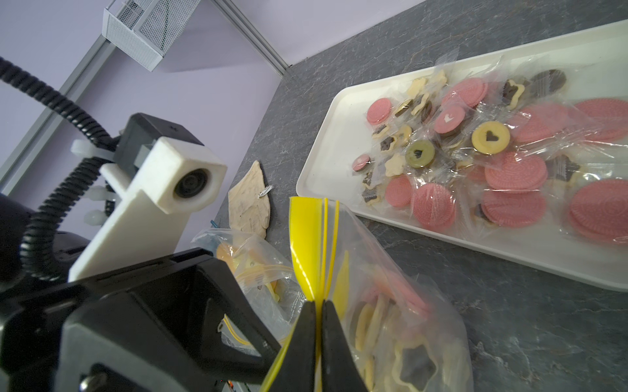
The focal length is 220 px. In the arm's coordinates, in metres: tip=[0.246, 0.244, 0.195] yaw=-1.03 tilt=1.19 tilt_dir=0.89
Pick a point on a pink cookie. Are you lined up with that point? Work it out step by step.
Pink cookie: at (378, 113)
Going straight down, the gripper lands at: (438, 336)
Gap right in the image ≈ -0.005 m
Gap up in the image ≈ 0.295 m
Image right, in the arm's axes = (cos(yaw), sin(yaw)) = (cos(-1.03), sin(-1.03)) = (0.515, -0.857)
Image up, in the arm's axes = (-sin(yaw), cos(yaw)) = (0.857, 0.515)
Move = gap right * image right + gap up * image up = -0.005 * (0.515, -0.857) + 0.295 * (0.857, 0.515) = (0.250, 0.156) m
Target = tip + move = (0.246, 0.244) + (0.250, 0.156) = (0.496, 0.400) m
Length of the move = sqrt(0.250^2 + 0.156^2) = 0.295 m
Lined up (within 0.02 m)? 0.295 >= 0.02, so no
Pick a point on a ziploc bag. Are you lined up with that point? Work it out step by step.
Ziploc bag: at (271, 300)
Going straight down, the gripper lands at: (438, 336)
Gap right in the image ≈ -0.239 m
Gap up in the image ≈ 0.053 m
Image right, in the arm's axes = (cos(yaw), sin(yaw)) = (cos(-1.03), sin(-1.03)) = (0.515, -0.857)
Image up, in the arm's axes = (-sin(yaw), cos(yaw)) = (0.857, 0.515)
Move = gap right * image right + gap up * image up = -0.239 * (0.515, -0.857) + 0.053 * (0.857, 0.515) = (-0.078, 0.232) m
Target = tip + move = (0.246, 0.244) + (-0.078, 0.232) = (0.168, 0.476) m
Length of the move = sqrt((-0.078)^2 + 0.232^2) = 0.245 m
Lined up (within 0.02 m)? 0.245 >= 0.02, so no
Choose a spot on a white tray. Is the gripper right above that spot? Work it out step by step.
White tray: at (330, 178)
Going straight down, the gripper lands at: (438, 336)
Gap right in the image ≈ -0.113 m
Gap up in the image ≈ 0.225 m
Image right, in the arm's axes = (cos(yaw), sin(yaw)) = (cos(-1.03), sin(-1.03)) = (0.515, -0.857)
Image up, in the arm's axes = (-sin(yaw), cos(yaw)) = (0.857, 0.515)
Move = gap right * image right + gap up * image up = -0.113 * (0.515, -0.857) + 0.225 * (0.857, 0.515) = (0.135, 0.213) m
Target = tip + move = (0.246, 0.244) + (0.135, 0.213) = (0.381, 0.457) m
Length of the move = sqrt(0.135^2 + 0.213^2) = 0.252 m
Lined up (within 0.02 m)? 0.252 >= 0.02, so no
